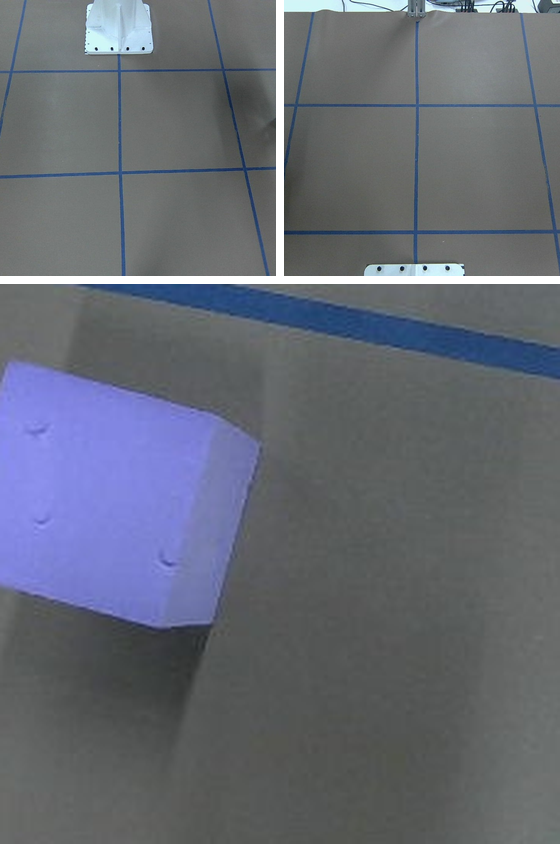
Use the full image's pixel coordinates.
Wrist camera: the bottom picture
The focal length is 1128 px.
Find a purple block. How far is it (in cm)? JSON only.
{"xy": [98, 493], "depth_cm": 30.8}
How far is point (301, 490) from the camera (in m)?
0.367
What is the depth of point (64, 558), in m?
0.307
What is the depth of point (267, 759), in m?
0.361
